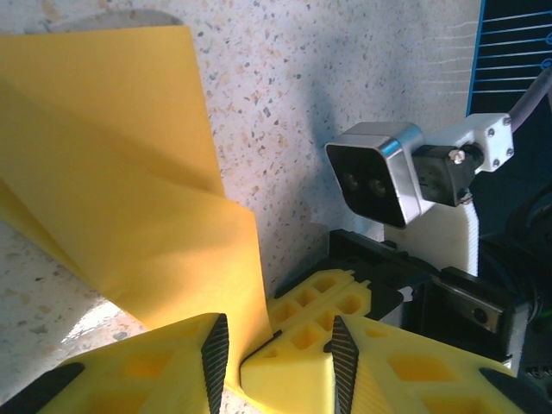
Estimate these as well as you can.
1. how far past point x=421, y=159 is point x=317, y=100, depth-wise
~4.1 cm
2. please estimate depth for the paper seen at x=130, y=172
~9.4 cm
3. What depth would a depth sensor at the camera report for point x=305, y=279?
~16.6 cm
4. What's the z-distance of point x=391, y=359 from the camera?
~6.8 cm
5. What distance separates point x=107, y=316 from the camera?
~9.8 cm
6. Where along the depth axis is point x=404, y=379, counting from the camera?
~7.2 cm
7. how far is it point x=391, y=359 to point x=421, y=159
~8.5 cm
